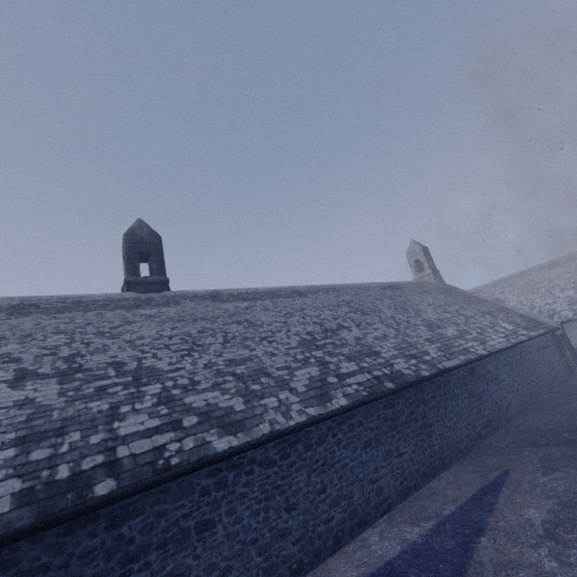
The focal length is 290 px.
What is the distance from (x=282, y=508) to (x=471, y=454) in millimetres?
7545

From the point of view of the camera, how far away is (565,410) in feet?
39.6

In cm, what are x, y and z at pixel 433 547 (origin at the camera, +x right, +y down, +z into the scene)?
(303, 544, 605)

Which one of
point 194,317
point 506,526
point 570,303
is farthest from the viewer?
point 570,303

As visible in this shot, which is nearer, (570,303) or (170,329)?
(170,329)

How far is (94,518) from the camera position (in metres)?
4.88

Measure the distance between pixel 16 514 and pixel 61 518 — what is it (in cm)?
64

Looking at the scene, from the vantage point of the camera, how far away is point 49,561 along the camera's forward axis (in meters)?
4.45

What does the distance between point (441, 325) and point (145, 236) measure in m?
15.9

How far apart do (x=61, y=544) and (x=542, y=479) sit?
10674 mm

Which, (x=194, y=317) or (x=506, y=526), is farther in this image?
(x=194, y=317)

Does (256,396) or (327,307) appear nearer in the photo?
(256,396)

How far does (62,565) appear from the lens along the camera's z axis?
14.8 feet

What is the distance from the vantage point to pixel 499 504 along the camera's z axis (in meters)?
6.94

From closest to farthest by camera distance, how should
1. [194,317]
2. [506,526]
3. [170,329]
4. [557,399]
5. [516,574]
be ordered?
[516,574], [506,526], [170,329], [194,317], [557,399]

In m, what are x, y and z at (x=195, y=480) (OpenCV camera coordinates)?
(-1.88, 3.87, 5.80)

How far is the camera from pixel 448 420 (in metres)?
10.4

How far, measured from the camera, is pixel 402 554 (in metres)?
6.07

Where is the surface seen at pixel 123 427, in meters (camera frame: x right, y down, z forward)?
(-3.55, 3.01, 6.23)

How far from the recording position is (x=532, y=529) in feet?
19.2

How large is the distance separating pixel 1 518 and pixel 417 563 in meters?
7.31

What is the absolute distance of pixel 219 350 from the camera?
389 inches

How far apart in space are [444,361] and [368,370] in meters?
3.97
